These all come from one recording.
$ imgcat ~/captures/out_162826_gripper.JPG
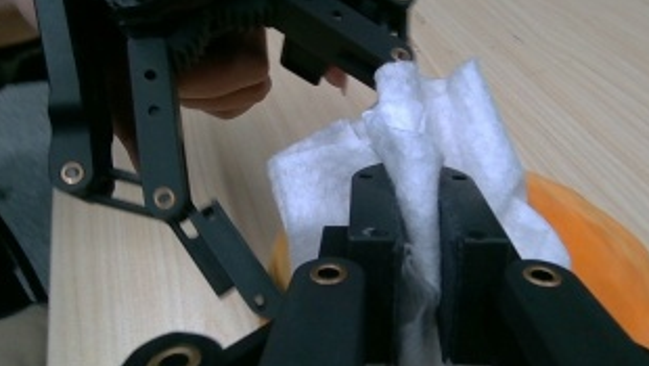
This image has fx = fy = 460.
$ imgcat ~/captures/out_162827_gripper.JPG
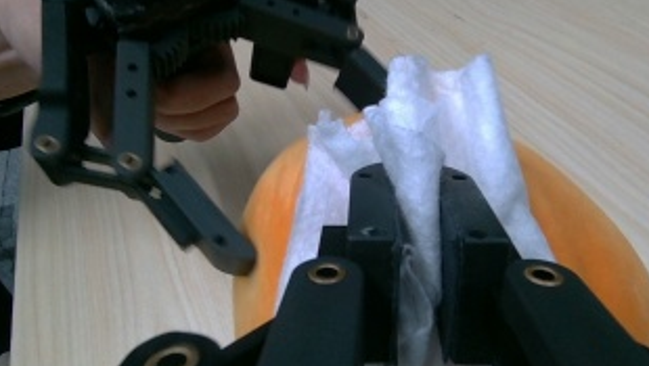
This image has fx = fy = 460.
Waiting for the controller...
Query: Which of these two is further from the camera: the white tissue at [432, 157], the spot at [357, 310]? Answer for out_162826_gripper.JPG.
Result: The white tissue at [432, 157]
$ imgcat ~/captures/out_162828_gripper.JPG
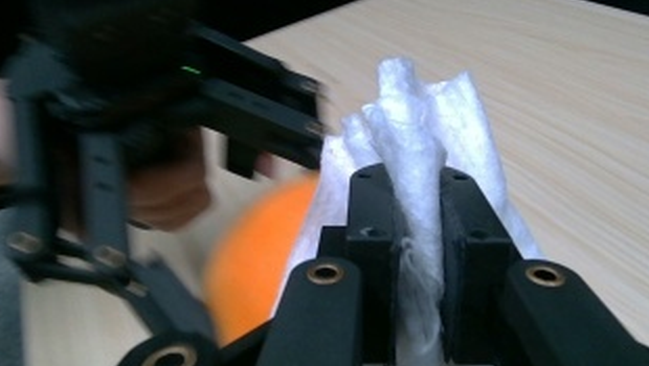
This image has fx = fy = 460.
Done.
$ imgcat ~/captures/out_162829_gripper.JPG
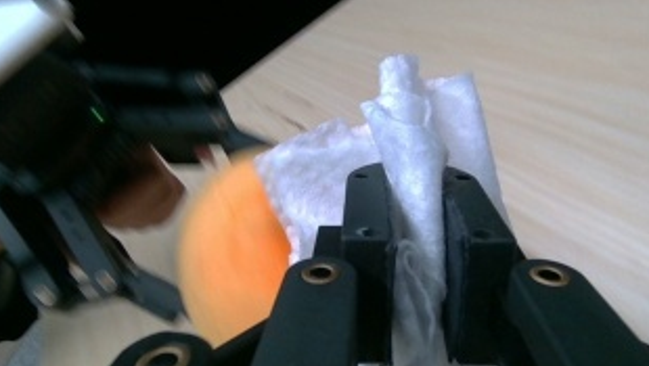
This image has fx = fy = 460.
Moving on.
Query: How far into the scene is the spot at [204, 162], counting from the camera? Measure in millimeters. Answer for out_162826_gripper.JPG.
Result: 285 millimetres
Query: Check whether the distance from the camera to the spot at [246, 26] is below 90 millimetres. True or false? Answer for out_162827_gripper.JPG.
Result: False
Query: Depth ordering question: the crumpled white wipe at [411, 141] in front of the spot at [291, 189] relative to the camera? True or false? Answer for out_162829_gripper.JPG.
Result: True
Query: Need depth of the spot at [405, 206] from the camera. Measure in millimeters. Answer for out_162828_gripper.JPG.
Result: 95 millimetres
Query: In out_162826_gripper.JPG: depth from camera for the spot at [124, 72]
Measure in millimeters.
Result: 142 millimetres
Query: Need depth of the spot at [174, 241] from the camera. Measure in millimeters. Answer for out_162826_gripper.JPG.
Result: 247 millimetres
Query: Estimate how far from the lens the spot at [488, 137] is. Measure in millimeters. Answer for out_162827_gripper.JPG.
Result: 123 millimetres
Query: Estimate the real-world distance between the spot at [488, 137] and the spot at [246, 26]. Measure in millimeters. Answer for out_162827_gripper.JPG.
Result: 108 millimetres
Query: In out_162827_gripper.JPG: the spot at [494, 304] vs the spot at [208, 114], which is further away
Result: The spot at [208, 114]
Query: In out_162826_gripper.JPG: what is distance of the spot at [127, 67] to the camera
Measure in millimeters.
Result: 142 millimetres
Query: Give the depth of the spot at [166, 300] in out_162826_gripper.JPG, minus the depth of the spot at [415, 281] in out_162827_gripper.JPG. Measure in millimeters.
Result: 140 millimetres
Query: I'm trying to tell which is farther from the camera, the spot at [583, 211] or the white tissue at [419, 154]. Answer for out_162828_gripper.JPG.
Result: The spot at [583, 211]
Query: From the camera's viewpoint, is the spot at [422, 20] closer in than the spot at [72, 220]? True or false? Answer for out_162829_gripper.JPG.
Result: False
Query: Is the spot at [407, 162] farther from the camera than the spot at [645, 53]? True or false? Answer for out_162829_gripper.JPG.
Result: False
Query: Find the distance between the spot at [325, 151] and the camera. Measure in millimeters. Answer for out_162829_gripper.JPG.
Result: 120 millimetres
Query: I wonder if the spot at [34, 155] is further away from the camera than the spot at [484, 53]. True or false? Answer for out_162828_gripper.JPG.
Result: False
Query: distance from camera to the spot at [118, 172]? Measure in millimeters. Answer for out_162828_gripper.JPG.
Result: 153 millimetres
